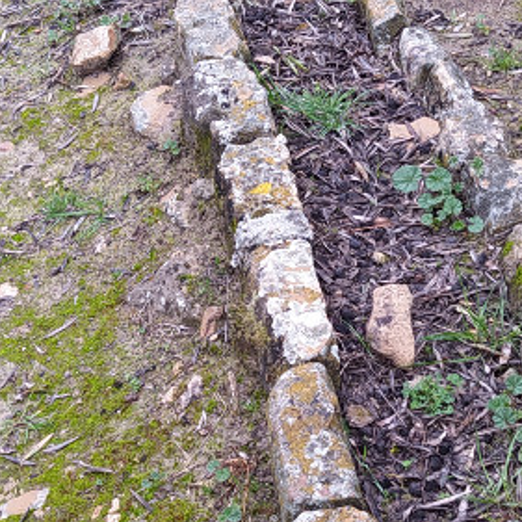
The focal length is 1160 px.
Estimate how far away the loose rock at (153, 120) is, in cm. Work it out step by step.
Edges: (163, 84), (163, 149)
Real span ≈ 19.7 cm
Span in the image = 149 - 84 = 65 px
Distance = focal length · real span / span in the image = 1160 · 19.7 / 65 = 351.6 cm
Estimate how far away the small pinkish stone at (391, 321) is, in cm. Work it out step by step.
Edges: (392, 283), (397, 368)
Real span ≈ 19.6 cm
Span in the image = √((397 - 392)² + (368 - 283)²) = 85 px
Distance = focal length · real span / span in the image = 1160 · 19.6 / 85 = 267.5 cm
